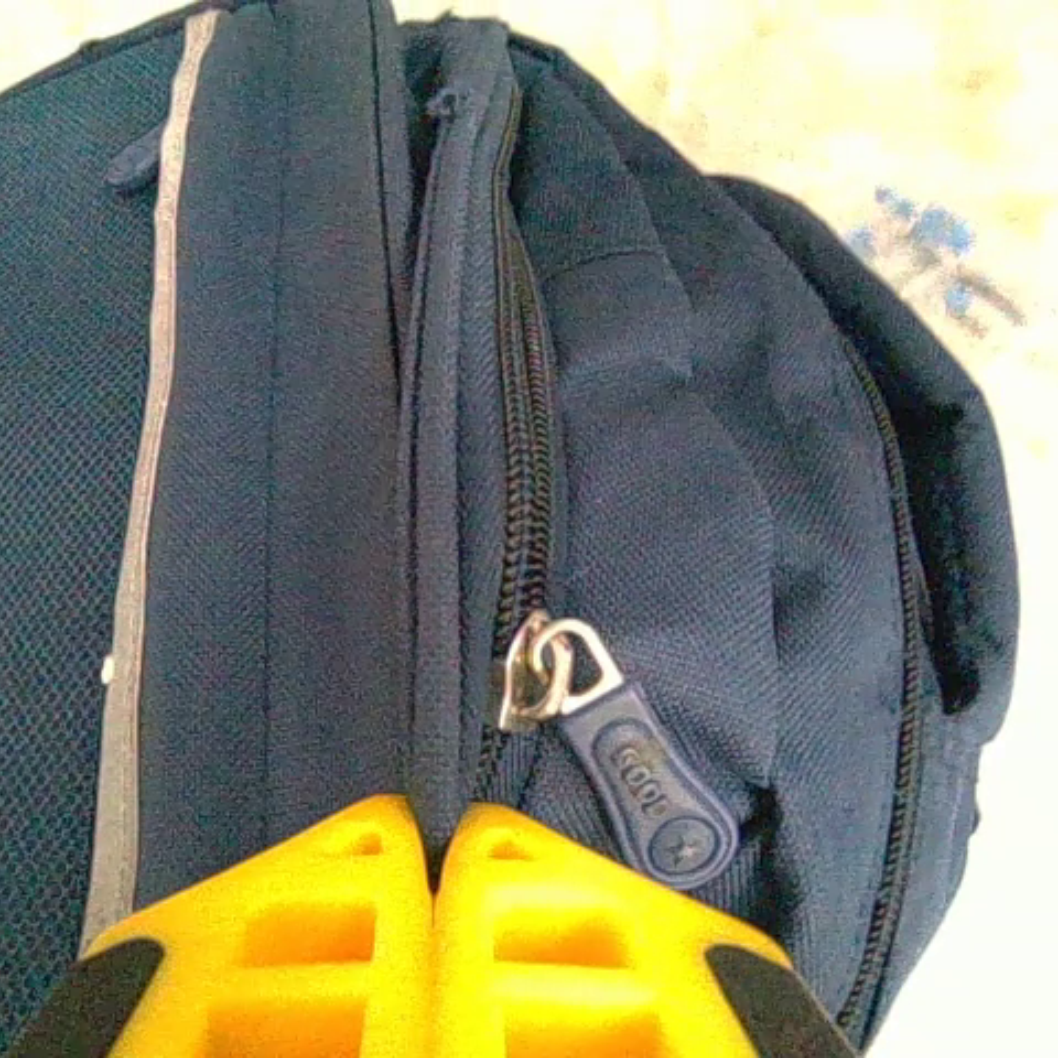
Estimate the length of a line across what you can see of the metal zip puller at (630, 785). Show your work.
Actual span ≈ 3.8 cm
Endpoints: (515, 637), (705, 881)
Span in the image = √((705 - 515)² + (881 - 637)²) = 309 px
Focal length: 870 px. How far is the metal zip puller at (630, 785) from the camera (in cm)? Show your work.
Distance = focal length · actual span / span in the image = 870 · 3.8 / 309 = 10.7 cm
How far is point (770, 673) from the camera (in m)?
0.108
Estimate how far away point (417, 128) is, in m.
0.143
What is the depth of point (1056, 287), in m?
0.269
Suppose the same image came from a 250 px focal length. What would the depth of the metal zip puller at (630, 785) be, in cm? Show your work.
Distance = focal length · actual span / span in the image = 250 · 3.8 / 309 = 3.1 cm
